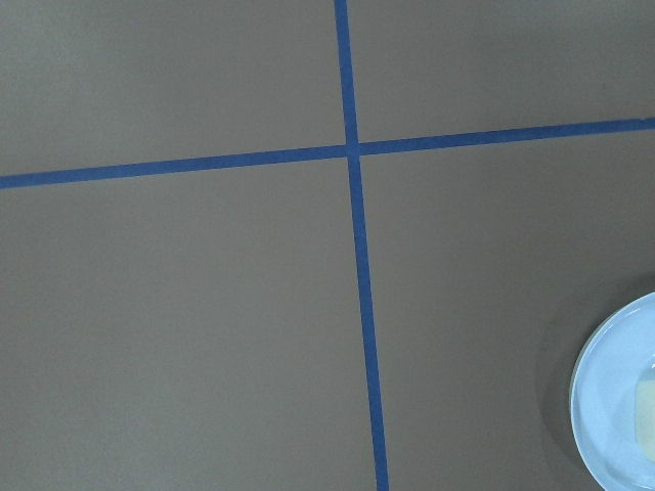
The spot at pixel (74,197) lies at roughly 386 millimetres from the camera.
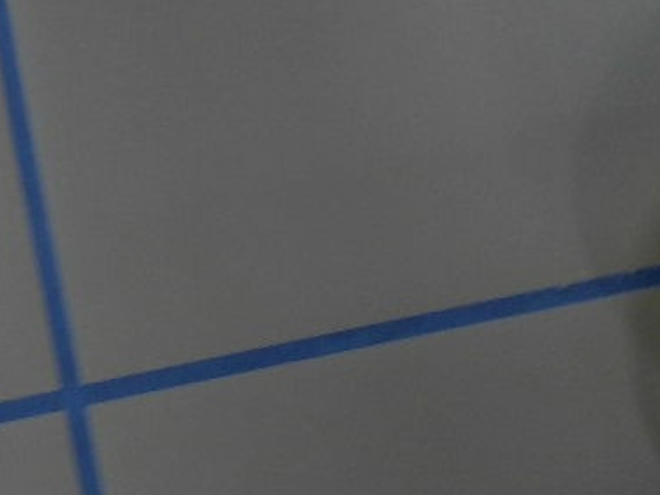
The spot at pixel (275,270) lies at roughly 380 millimetres from the camera.
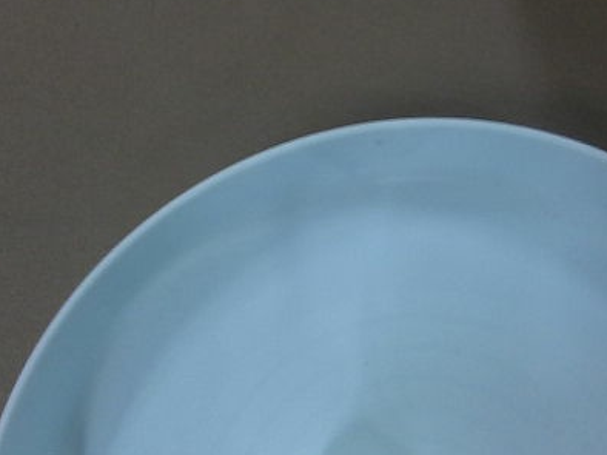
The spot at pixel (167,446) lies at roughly 163 millimetres from the camera.
